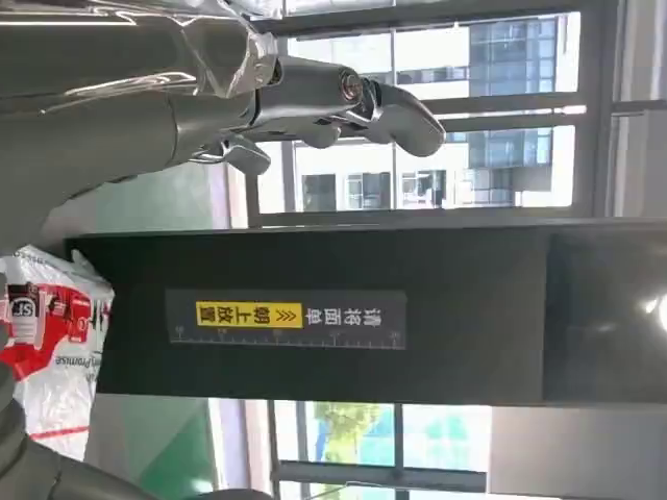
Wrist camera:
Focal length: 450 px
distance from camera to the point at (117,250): 14.3 inches
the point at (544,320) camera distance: 12.3 inches
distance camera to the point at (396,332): 13.2 inches
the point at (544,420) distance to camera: 69.7 inches
